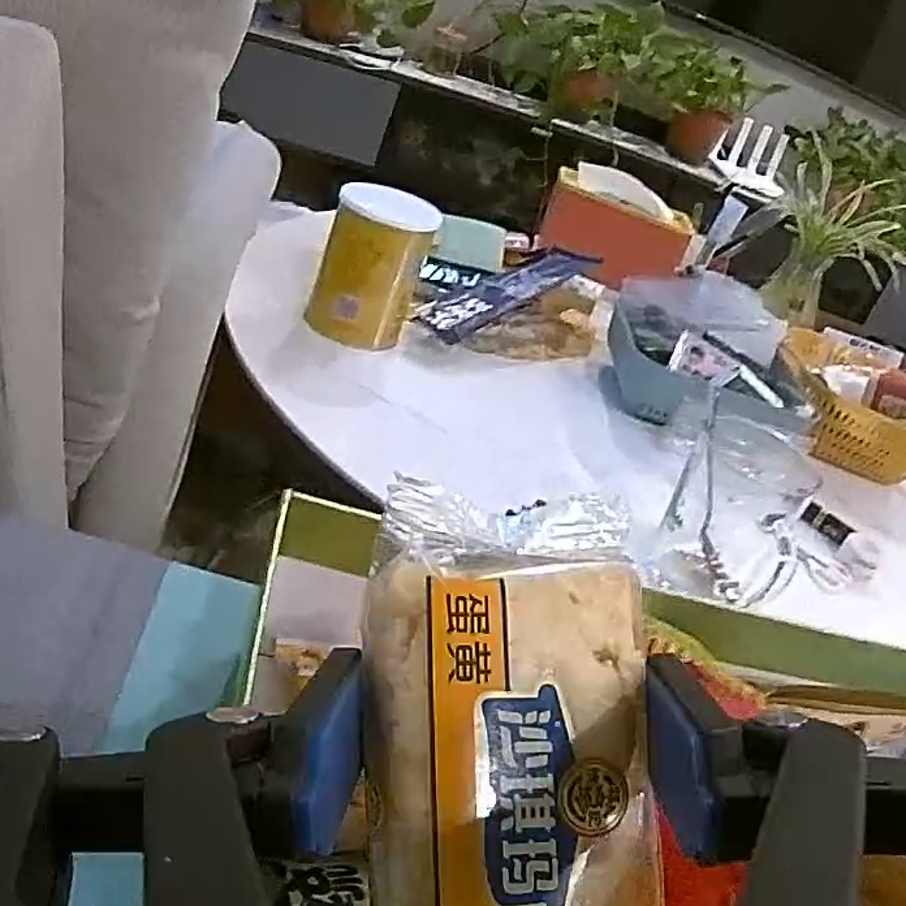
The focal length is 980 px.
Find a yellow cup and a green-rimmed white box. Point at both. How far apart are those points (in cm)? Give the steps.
Yellow cup: pixel (383, 231), depth: about 74.2 cm
Green-rimmed white box: pixel (326, 542), depth: about 29.5 cm
Offset across the image: about 20.0 cm
Depth offset = 74.2 - 29.5 = 44.7 cm
Straight-line distance = sqrt(offset across the image^2 + depth offset^2) = sqrt(20.0^2 + 44.7^2) = 49.0 cm
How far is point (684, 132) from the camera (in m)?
2.268
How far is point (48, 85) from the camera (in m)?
0.271
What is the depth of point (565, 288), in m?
0.954
